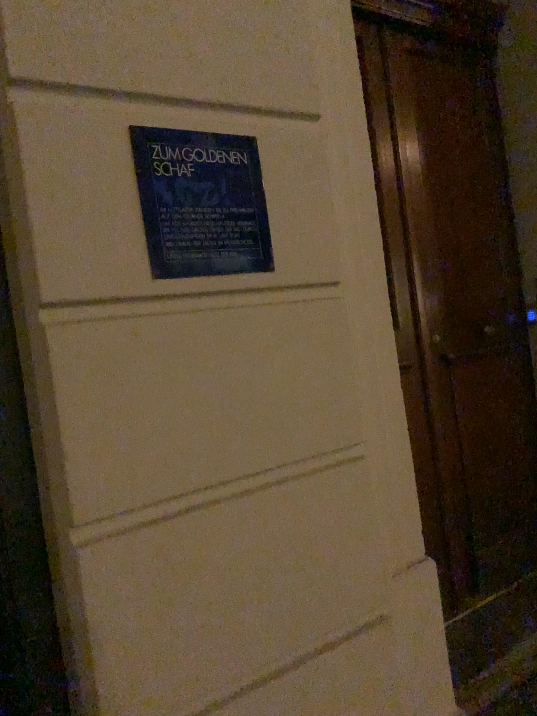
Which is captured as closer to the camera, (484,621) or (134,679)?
(134,679)

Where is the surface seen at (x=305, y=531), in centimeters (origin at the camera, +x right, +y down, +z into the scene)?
(8, 38, 125)

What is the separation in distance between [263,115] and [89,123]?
0.39 m

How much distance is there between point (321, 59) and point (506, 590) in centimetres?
212

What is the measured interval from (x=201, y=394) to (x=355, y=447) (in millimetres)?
415

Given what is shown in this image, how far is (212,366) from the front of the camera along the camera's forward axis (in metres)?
1.16

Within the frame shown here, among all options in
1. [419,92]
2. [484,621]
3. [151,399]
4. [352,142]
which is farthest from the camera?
[419,92]

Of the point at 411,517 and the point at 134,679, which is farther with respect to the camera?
the point at 411,517

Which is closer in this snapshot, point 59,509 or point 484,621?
point 59,509

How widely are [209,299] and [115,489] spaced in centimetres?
40

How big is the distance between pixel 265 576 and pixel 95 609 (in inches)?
13.6

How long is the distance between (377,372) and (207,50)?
2.69 feet

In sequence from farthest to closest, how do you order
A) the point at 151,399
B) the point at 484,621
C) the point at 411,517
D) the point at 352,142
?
the point at 484,621, the point at 411,517, the point at 352,142, the point at 151,399

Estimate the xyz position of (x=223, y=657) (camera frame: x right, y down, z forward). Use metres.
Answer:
(-0.08, 0.58, 1.13)

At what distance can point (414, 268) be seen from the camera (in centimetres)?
240

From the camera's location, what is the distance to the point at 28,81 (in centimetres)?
100

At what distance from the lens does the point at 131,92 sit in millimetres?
1096

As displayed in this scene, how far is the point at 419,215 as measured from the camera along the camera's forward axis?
244cm

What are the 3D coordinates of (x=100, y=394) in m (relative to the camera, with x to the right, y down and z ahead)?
(-0.29, 0.08, 1.03)

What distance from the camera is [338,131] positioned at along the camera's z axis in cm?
142

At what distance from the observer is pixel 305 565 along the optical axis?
4.08 feet

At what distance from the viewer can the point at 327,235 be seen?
1358 millimetres

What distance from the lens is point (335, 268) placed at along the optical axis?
4.49ft
